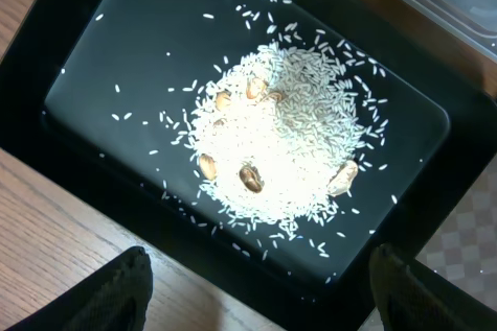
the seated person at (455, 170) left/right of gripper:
not found
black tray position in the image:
(77, 70)
